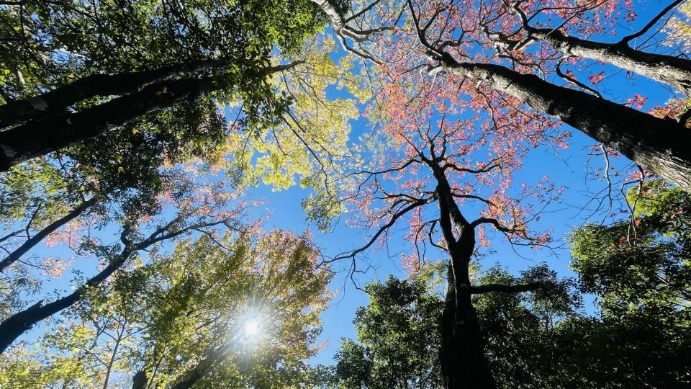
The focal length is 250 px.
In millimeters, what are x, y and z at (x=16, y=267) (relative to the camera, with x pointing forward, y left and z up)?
(9578, 12692, -2816)

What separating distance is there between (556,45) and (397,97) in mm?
6757

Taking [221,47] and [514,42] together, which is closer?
[221,47]

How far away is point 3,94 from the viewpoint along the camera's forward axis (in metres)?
2.96

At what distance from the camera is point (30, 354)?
12.7 meters

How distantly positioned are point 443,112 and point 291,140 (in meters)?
6.53

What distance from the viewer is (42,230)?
28.4 ft

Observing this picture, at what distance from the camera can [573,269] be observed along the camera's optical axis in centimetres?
984

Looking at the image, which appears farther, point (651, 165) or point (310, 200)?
point (310, 200)

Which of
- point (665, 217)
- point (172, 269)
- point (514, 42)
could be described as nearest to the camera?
point (514, 42)

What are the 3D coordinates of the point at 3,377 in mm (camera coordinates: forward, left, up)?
(6938, 9555, -5114)

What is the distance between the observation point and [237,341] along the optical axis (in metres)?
9.30

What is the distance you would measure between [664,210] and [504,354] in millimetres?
6718

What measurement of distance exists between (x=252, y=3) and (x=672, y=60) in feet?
20.9

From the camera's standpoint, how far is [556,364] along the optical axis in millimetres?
8047

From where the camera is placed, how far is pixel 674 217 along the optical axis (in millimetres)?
7449

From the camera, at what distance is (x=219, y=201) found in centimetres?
1417

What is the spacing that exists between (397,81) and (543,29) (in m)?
6.12

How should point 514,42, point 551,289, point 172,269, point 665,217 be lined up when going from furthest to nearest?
point 172,269
point 665,217
point 514,42
point 551,289

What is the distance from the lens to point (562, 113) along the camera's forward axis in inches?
123

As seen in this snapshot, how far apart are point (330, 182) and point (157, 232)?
31.8 feet

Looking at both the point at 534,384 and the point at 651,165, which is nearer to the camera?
the point at 651,165

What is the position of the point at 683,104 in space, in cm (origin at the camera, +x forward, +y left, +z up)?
(576, -784, 209)
